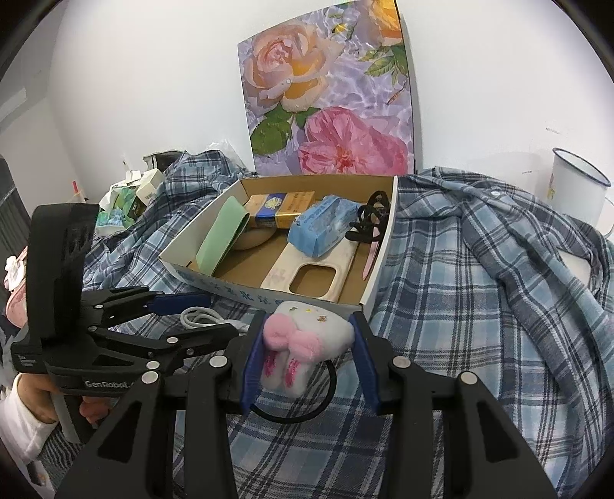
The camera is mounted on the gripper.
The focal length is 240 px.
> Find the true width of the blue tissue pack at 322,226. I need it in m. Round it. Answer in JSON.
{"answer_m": 0.04}
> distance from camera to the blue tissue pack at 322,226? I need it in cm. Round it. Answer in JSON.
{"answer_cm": 20}
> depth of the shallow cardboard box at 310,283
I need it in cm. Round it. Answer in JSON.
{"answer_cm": 20}
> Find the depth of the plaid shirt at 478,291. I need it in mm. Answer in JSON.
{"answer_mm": 157}
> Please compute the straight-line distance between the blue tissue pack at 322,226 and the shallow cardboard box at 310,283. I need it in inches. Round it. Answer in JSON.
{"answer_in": 2}
